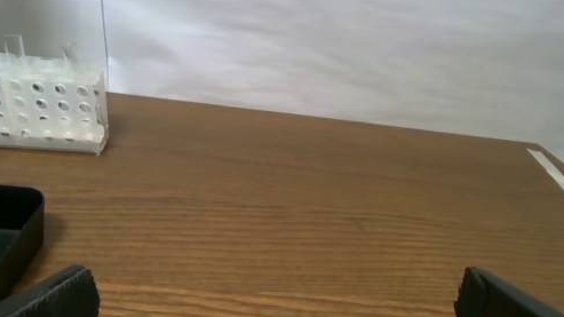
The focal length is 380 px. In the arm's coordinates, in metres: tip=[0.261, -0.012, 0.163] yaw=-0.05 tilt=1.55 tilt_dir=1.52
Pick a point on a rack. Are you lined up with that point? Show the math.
Rack: at (9, 100)
Where the gripper would land if lowered straight down: below the image
Offset right in the image ≈ -0.286 m
Offset up in the image ≈ 0.317 m
Image right, in the arm's axes = (cos(yaw), sin(yaw)) = (cos(-0.05), sin(-0.05)) = (0.999, -0.050)
Image up, in the arm's axes = (-sin(yaw), cos(yaw)) = (0.050, 0.999)
Move = offset right × image right + offset up × image up = -0.286 × (0.999, -0.050) + 0.317 × (0.050, 0.999) = (-0.270, 0.331) m
Target = tip + move = (0.261, -0.012) + (-0.270, 0.331) = (-0.009, 0.319) m
Distance to move = √((-0.270)² + 0.331²) = 0.427 m
Lined up (within 0.02 m)? 0.427 ≥ 0.02, so no
